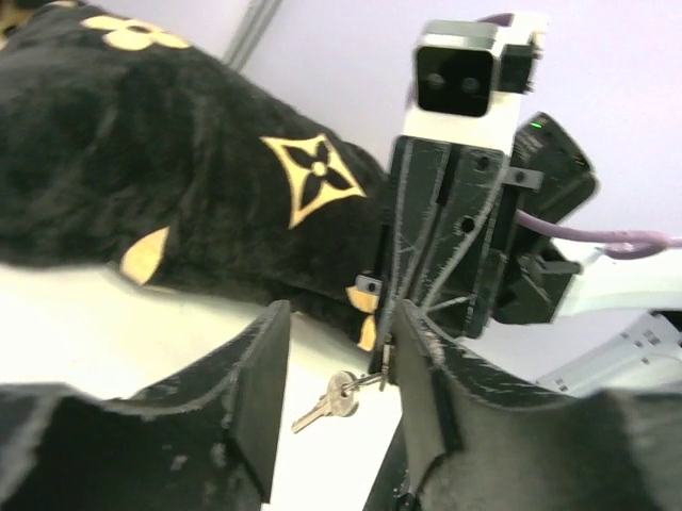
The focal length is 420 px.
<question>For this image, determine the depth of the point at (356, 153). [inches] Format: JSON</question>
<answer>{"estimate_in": 25.0}</answer>
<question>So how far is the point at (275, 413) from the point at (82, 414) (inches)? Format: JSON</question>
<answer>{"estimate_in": 3.2}</answer>
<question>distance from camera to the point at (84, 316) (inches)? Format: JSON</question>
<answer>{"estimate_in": 15.9}</answer>
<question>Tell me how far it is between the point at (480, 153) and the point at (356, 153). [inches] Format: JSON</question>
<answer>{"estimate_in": 17.6}</answer>
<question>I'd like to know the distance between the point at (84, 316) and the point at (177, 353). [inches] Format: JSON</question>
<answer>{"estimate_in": 3.8}</answer>
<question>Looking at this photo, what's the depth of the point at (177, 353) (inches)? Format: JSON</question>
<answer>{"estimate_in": 17.3}</answer>
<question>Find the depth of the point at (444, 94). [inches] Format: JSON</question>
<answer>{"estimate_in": 8.6}</answer>
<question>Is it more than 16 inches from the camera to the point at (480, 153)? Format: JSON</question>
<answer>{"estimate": false}</answer>
